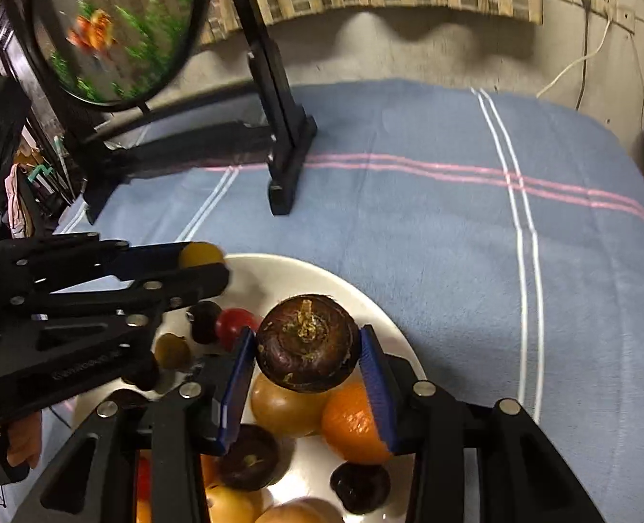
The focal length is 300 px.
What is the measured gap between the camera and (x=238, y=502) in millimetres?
112

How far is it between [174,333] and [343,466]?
5.68 inches

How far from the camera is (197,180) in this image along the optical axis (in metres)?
0.338

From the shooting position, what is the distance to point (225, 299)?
0.685 feet

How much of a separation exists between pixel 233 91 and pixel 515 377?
333mm

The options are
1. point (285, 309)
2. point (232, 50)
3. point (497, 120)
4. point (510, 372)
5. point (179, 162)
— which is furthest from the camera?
point (232, 50)

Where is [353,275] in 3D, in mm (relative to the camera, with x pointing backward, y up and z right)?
(-212, -10, 23)

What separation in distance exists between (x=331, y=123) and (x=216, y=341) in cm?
28.4

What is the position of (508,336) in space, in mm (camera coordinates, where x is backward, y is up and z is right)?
(-156, -47, 118)

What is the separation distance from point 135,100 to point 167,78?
0.062 meters

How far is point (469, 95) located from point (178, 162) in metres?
0.394

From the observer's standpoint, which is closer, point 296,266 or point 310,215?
point 296,266

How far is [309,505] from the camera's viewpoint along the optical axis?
121mm

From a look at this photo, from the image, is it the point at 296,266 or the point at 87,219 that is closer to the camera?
the point at 296,266

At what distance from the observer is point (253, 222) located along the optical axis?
275 mm

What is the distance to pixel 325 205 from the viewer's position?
26.1 cm

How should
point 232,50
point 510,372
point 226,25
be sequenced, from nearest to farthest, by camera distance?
1. point 510,372
2. point 226,25
3. point 232,50

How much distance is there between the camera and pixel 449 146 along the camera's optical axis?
0.260 meters

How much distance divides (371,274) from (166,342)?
155mm

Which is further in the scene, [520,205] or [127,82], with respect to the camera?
[127,82]

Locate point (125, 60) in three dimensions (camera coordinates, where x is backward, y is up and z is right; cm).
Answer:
(-21.5, 22.5, -21.6)

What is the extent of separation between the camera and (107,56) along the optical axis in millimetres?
206

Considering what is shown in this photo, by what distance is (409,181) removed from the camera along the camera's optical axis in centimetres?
24.8
